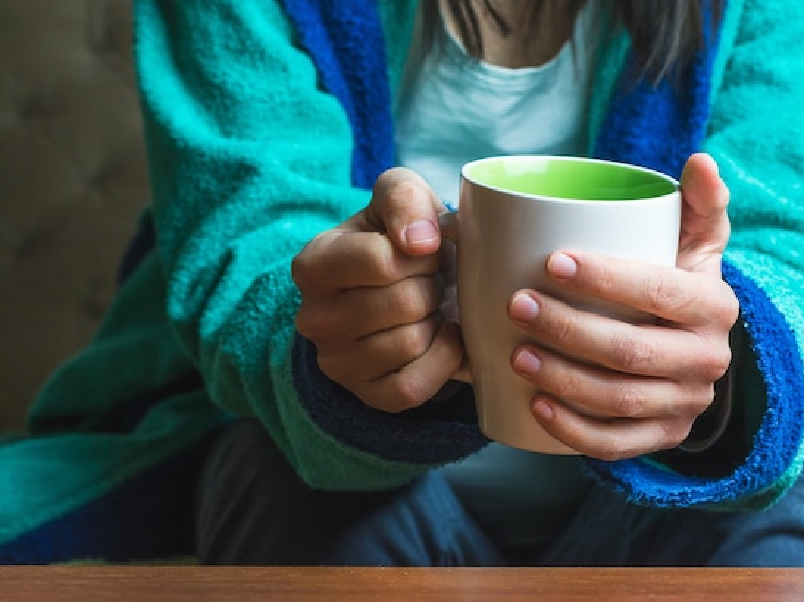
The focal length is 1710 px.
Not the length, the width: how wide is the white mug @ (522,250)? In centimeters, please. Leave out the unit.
8.5
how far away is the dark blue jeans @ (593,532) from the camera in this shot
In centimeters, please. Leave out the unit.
86.6
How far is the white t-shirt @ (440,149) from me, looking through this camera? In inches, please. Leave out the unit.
38.5
